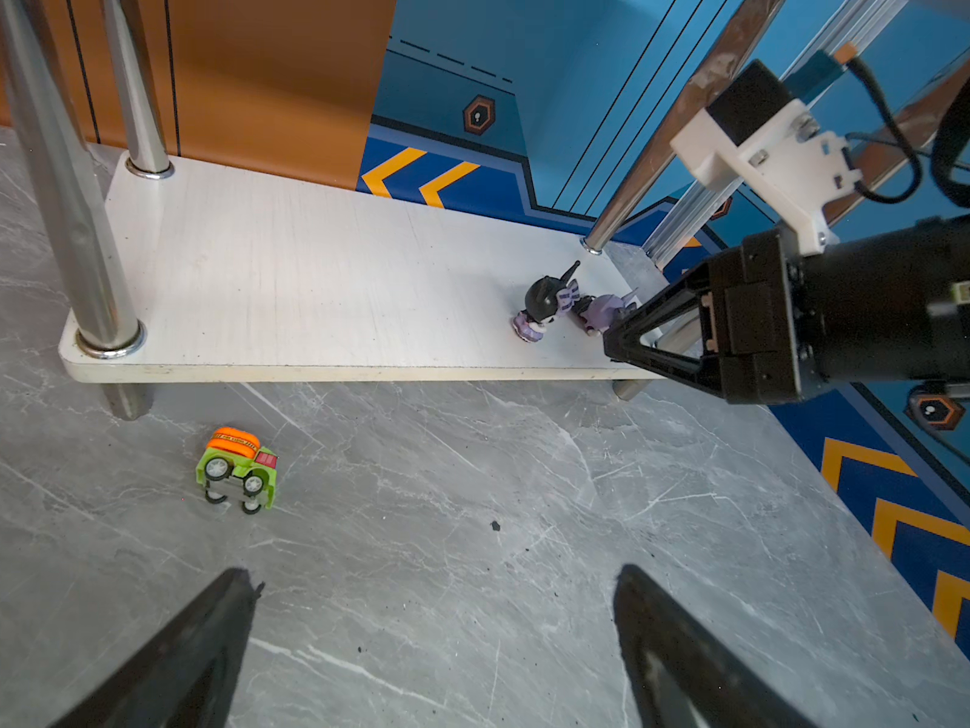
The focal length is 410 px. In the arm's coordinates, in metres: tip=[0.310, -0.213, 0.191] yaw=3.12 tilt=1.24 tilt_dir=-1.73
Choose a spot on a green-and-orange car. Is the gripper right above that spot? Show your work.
Green-and-orange car: at (239, 466)
Where the gripper would land: (304, 688)
Offset right in the picture ≈ -0.062 m
Offset up in the picture ≈ 0.096 m
Picture right, in the arm's axes = (cos(yaw), sin(yaw)) = (cos(3.12), sin(3.12)) = (-1.000, 0.022)
Picture up, in the arm's axes = (-sin(yaw), cos(yaw)) = (-0.022, -1.000)
Move = offset right × picture right + offset up × picture up = -0.062 × (-1.000, 0.022) + 0.096 × (-0.022, -1.000) = (0.060, -0.097) m
New position = tip + move = (0.310, -0.213) + (0.060, -0.097) = (0.370, -0.310) m
Length of the move = √(0.060² + (-0.097)²) = 0.114 m
Lined up (within 0.02 m)? 0.114 ≥ 0.02, so no
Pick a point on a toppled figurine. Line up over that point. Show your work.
Toppled figurine: at (550, 296)
Where the gripper would land: (304, 688)
Offset right in the picture ≈ 0.123 m
Offset up in the picture ≈ 0.219 m
Picture right, in the arm's axes = (cos(yaw), sin(yaw)) = (cos(3.12), sin(3.12)) = (-1.000, 0.022)
Picture up, in the arm's axes = (-sin(yaw), cos(yaw)) = (-0.022, -1.000)
Move = offset right × picture right + offset up × picture up = 0.123 × (-1.000, 0.022) + 0.219 × (-0.022, -1.000) = (-0.128, -0.216) m
New position = tip + move = (0.310, -0.213) + (-0.128, -0.216) = (0.182, -0.429) m
Length of the move = √((-0.128)² + (-0.216)²) = 0.251 m
Lined up before the move (within 0.02 m)? 0.251 ≥ 0.02, so no
